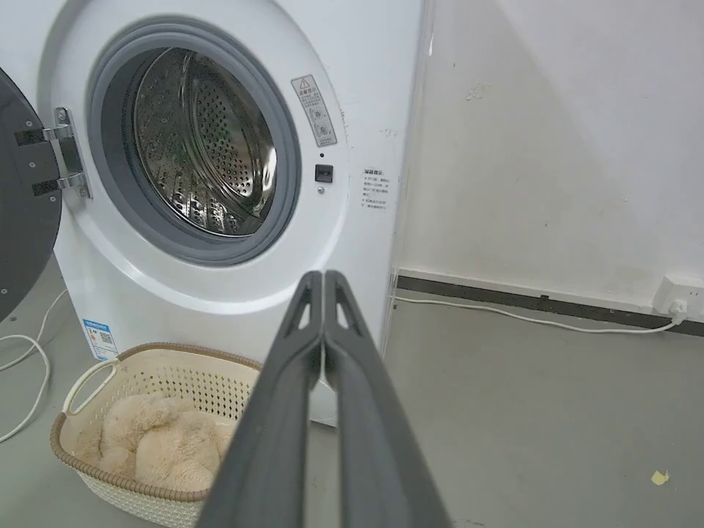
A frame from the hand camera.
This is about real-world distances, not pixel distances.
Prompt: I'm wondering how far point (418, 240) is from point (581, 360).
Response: ~0.475 metres

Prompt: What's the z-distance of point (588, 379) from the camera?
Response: ~0.832 metres

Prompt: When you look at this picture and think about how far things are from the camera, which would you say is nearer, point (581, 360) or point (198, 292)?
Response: point (198, 292)

